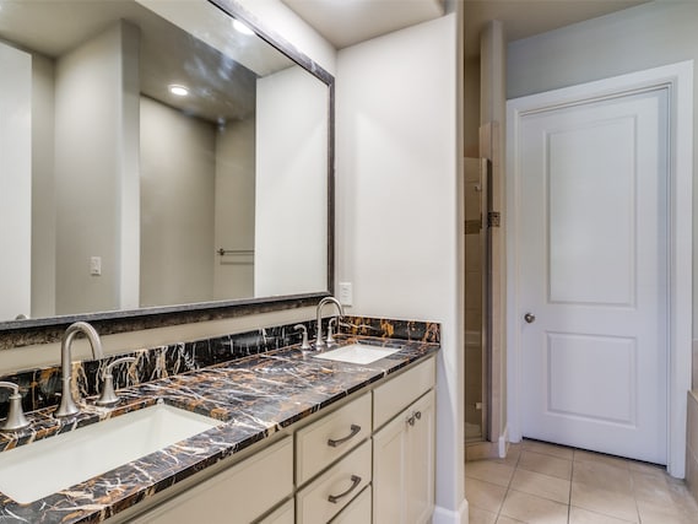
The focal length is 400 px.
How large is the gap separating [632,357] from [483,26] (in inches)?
89.7

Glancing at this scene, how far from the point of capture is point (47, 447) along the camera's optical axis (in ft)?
2.71

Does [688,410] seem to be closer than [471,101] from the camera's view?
Yes

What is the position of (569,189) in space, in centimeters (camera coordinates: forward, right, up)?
(261, 145, 48)

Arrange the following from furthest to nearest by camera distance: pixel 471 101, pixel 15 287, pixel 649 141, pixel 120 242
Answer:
pixel 471 101, pixel 649 141, pixel 120 242, pixel 15 287

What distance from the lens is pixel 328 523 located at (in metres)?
1.07

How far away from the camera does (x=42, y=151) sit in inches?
40.5

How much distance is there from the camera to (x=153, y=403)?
1031 millimetres

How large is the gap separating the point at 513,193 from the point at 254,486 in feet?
8.20

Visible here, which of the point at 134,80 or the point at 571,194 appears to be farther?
the point at 571,194

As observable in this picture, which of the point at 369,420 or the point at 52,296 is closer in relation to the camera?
the point at 52,296

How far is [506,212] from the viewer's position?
2733 mm

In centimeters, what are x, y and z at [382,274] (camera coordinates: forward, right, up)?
(195, 16, -6)

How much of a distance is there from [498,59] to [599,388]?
2.20m

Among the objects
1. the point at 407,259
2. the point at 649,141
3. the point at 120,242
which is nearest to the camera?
the point at 120,242

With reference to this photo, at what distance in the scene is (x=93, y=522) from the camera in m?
0.56

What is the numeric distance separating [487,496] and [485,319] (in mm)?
997

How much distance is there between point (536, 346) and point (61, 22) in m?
2.87

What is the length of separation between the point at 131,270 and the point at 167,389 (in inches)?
14.8

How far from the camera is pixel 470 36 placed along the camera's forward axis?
2680mm

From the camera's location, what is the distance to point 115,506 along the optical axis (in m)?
0.59

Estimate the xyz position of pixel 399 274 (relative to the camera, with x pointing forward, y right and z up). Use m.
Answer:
(1.90, 0.24, -0.06)

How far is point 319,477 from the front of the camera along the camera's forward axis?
3.40 ft
